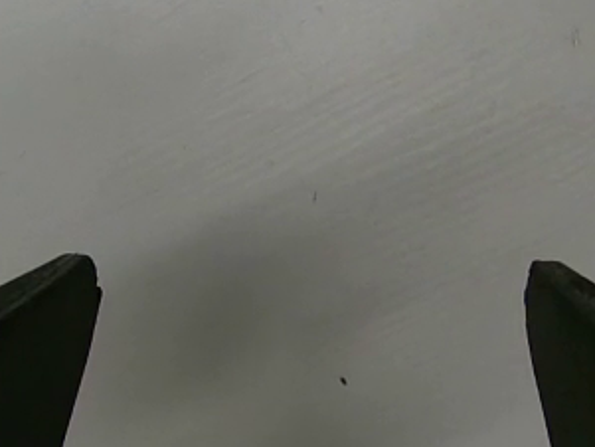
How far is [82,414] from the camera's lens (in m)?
0.30

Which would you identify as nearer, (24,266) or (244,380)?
(24,266)

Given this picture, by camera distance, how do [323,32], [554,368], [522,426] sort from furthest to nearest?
[522,426]
[323,32]
[554,368]

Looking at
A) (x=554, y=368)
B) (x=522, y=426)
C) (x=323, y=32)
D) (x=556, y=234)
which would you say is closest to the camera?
(x=554, y=368)

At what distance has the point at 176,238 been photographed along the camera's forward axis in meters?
0.29

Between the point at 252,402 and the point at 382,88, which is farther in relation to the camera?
the point at 252,402

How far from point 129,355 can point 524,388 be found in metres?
0.16

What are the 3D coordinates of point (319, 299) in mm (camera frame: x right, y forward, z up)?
(9, 300, -29)

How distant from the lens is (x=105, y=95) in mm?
272

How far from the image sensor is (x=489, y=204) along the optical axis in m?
0.30

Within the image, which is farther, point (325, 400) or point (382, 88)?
point (325, 400)

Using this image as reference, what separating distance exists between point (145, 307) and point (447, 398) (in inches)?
5.00

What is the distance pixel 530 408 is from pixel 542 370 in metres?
0.20

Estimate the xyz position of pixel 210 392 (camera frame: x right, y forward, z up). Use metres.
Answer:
(-0.033, 0.306, -0.065)

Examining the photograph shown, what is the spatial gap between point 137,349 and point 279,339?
0.176 feet

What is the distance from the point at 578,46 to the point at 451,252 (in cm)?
9.1

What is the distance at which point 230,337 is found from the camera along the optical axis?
0.986ft

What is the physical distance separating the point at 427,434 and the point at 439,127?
0.13 meters

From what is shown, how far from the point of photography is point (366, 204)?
11.50 inches

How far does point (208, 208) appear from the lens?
0.939ft

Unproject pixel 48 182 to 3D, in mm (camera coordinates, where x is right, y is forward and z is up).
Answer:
(-88, 278, 15)

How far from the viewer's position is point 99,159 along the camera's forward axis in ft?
0.91

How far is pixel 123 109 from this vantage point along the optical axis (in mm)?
274
